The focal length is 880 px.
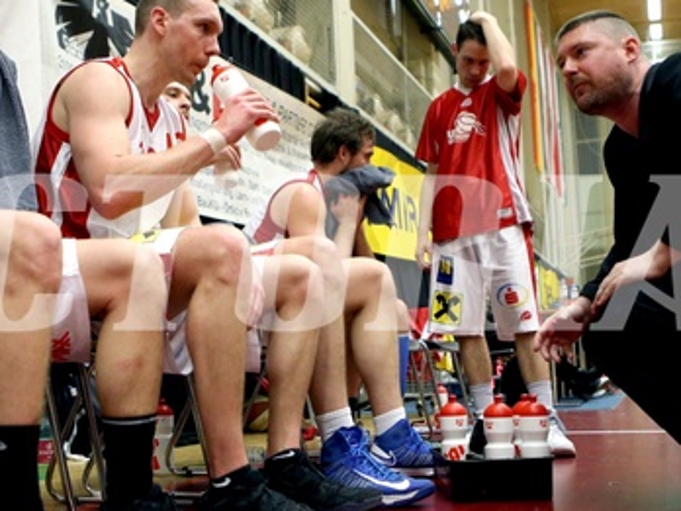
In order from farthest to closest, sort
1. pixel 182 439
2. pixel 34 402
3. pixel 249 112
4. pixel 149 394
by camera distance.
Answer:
pixel 182 439 → pixel 249 112 → pixel 149 394 → pixel 34 402

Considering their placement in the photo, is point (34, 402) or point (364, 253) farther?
point (364, 253)

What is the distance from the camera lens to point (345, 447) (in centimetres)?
215

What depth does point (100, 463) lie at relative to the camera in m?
2.01

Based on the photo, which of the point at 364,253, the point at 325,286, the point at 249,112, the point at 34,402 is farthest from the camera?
the point at 364,253

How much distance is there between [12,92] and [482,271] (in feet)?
6.93

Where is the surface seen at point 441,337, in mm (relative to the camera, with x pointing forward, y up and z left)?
(4376, -406, -494)

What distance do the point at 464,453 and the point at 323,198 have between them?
103 cm

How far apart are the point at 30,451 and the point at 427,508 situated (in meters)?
1.10

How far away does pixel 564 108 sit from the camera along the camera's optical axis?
1913 cm

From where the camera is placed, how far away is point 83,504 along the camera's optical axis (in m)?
2.39

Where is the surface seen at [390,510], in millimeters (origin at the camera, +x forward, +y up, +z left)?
(2066, -595, -115)

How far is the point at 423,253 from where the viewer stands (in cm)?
403

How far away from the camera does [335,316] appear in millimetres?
2266

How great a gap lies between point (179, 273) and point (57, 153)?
398 millimetres

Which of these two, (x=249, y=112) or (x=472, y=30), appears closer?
(x=249, y=112)

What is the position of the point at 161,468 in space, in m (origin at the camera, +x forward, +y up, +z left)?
(3.25, -0.79, 0.67)

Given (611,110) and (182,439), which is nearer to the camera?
(611,110)

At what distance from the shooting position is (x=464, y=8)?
10.6 metres

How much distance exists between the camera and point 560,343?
211 centimetres

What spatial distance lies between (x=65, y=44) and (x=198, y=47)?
1.40m

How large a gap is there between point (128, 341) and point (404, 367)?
8.05 ft

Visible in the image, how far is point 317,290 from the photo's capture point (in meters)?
2.12
